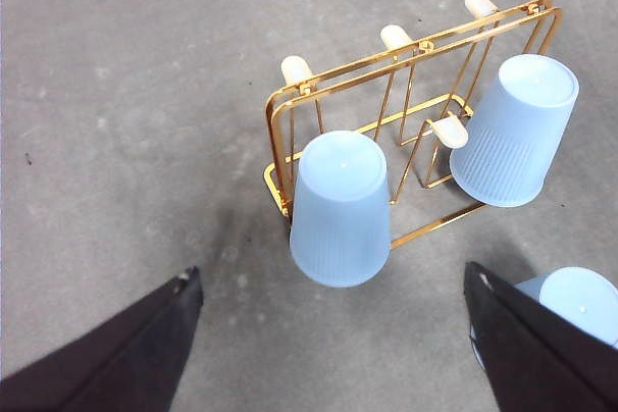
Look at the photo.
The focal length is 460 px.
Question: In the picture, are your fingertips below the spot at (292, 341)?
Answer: No.

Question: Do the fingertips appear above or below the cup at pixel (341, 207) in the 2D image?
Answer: Below.

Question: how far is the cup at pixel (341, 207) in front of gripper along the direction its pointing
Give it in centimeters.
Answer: 14.8

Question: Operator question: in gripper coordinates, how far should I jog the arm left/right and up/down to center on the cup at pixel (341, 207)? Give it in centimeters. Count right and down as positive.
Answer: 0.3, 4.9

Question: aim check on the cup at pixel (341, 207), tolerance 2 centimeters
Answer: No.

